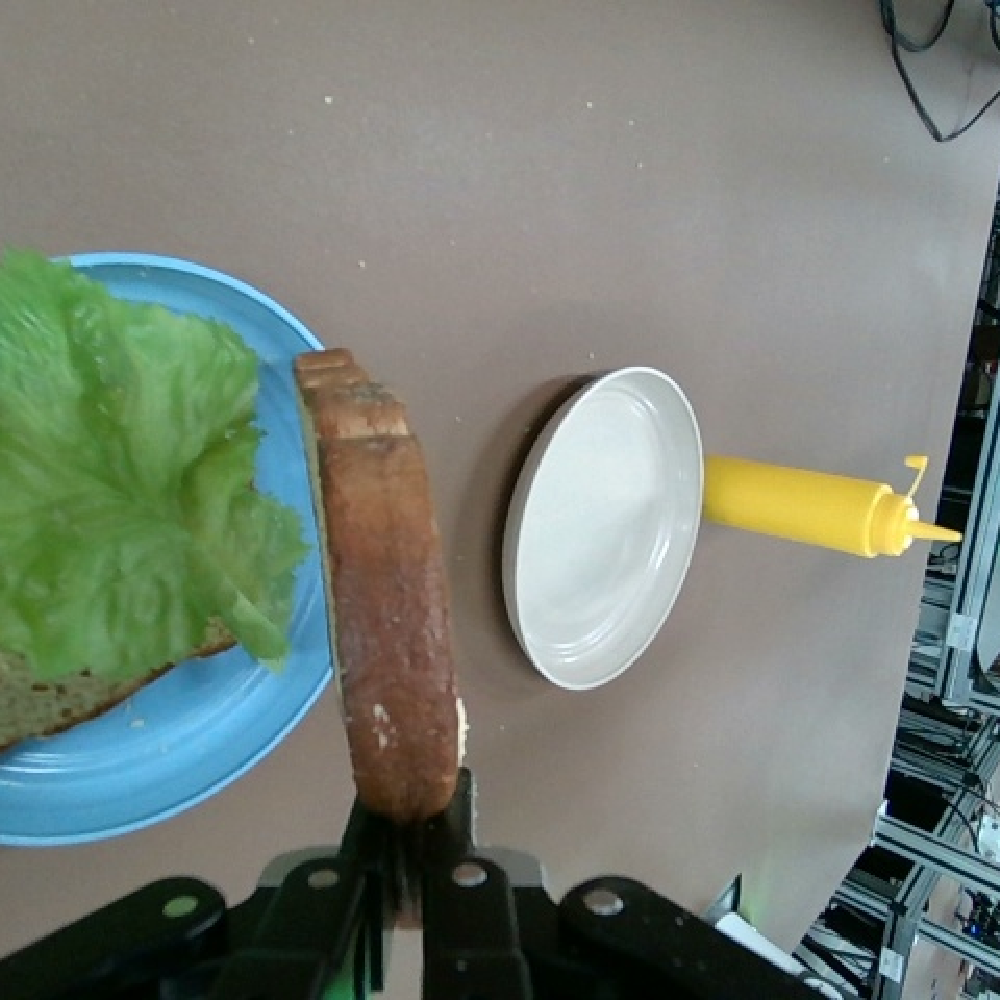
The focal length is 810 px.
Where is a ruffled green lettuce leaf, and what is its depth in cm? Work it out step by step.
Position in the image: (63, 490)
Edges: (43, 682), (116, 297)
Size in pixels = sqrt((116 - 43)^2 + (682 - 297)^2) = 392 px
True size: about 9.7 cm
Distance = focal length * true size / size in pixels = 810 * 9.7 / 392 = 20.0 cm
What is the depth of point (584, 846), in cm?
60.4
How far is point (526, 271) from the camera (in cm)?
42.7
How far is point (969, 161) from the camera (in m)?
1.006
